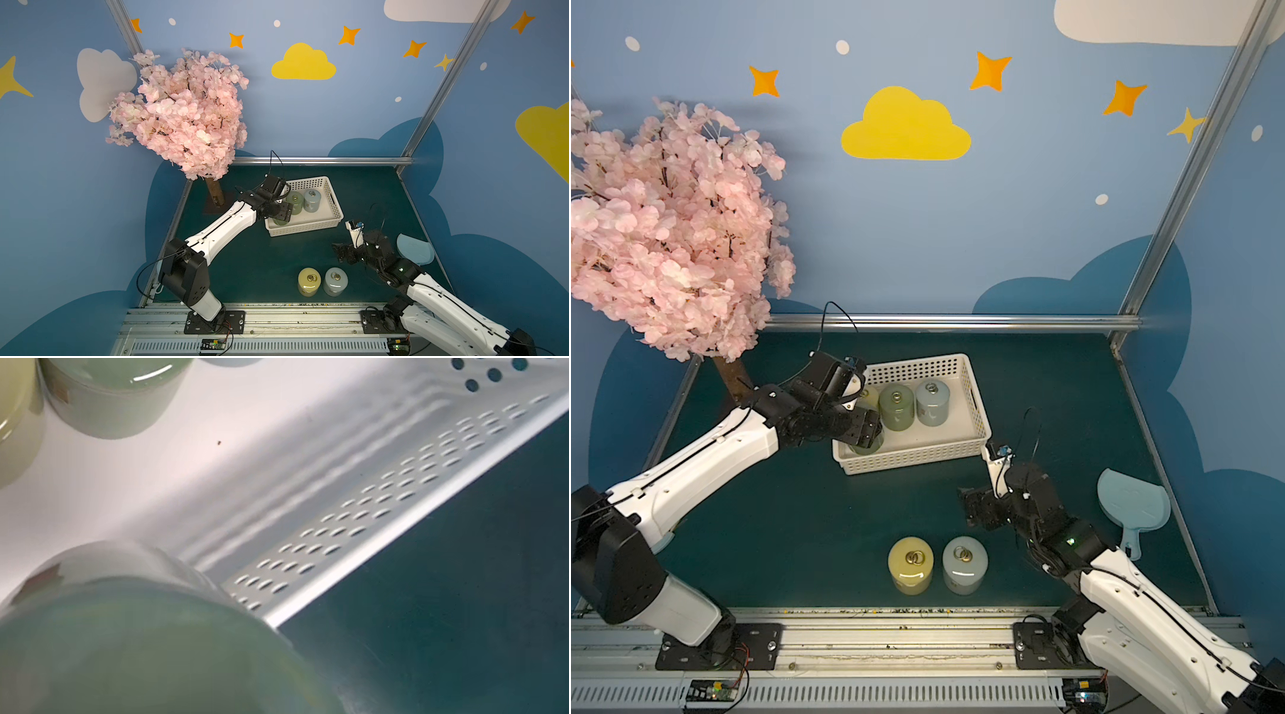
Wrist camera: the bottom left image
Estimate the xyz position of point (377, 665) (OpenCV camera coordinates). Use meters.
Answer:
(0.047, 0.068, 0.316)

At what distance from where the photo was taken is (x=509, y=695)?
0.350 metres

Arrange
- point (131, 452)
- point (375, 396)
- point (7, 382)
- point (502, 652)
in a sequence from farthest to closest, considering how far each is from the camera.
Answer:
point (502, 652) > point (375, 396) > point (131, 452) > point (7, 382)

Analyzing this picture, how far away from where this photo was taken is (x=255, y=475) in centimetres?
28.7

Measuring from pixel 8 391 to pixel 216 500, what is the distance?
141 mm

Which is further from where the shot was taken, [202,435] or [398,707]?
[398,707]

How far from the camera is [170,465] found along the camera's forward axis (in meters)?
0.266

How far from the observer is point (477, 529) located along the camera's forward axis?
345 millimetres

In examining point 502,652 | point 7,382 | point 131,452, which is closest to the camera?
point 7,382

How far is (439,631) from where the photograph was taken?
33.3cm

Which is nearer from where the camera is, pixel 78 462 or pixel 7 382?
pixel 7 382

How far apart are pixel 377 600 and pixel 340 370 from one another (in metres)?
0.131

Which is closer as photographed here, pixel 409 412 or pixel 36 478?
pixel 36 478

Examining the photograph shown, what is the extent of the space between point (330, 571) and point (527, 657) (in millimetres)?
191

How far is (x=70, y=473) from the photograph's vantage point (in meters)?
0.242

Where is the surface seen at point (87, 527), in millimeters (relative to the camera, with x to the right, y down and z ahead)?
(-106, -3, 247)

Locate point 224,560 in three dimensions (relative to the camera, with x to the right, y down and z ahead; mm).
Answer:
(-35, 13, 278)

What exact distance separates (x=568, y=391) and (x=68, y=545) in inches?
10.14

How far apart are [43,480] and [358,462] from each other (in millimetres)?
189

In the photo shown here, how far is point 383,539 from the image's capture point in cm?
22.5

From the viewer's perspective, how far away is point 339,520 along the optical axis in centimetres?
26.9

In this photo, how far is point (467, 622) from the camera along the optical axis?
0.340m

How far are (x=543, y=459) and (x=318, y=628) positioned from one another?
0.602ft
